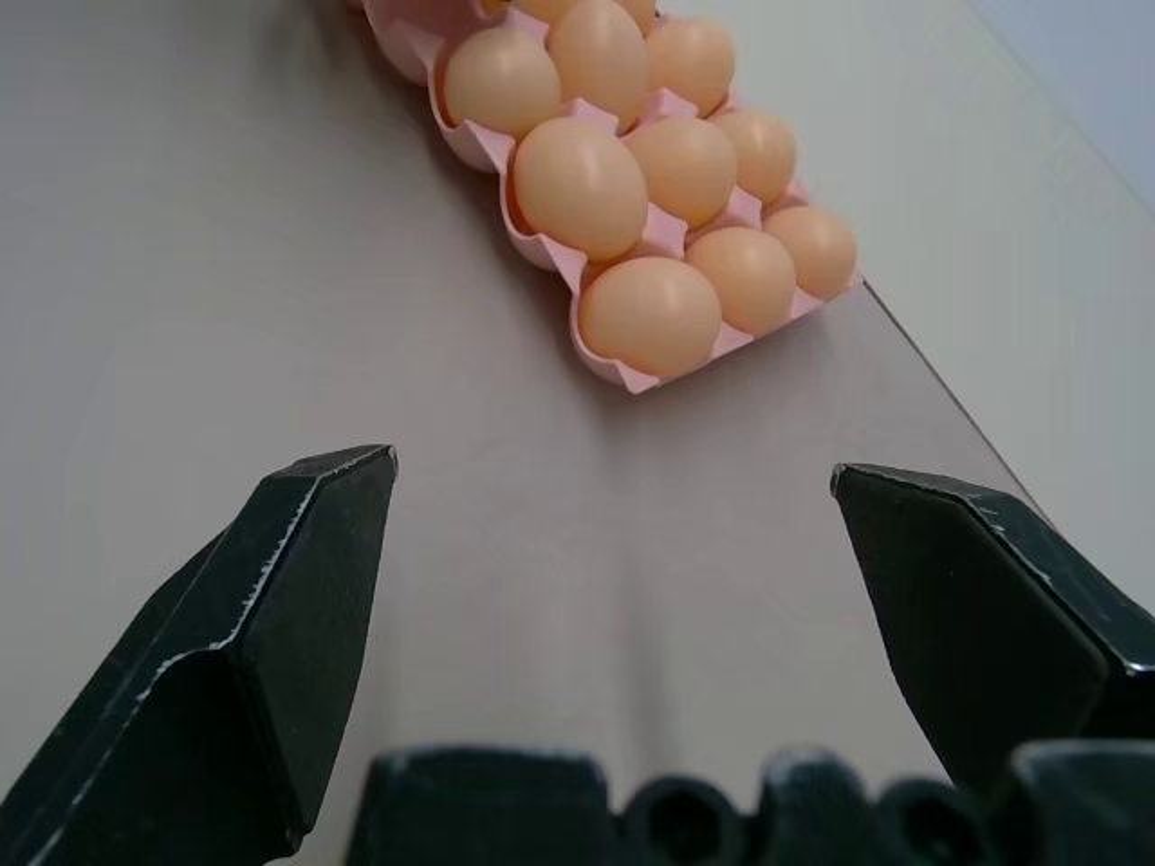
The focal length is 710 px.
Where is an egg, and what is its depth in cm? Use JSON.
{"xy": [652, 311], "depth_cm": 21.4}
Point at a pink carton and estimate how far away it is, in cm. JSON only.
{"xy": [415, 31], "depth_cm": 23.3}
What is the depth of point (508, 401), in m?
0.221
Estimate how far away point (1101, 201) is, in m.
0.495
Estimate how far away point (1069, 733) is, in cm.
6.1
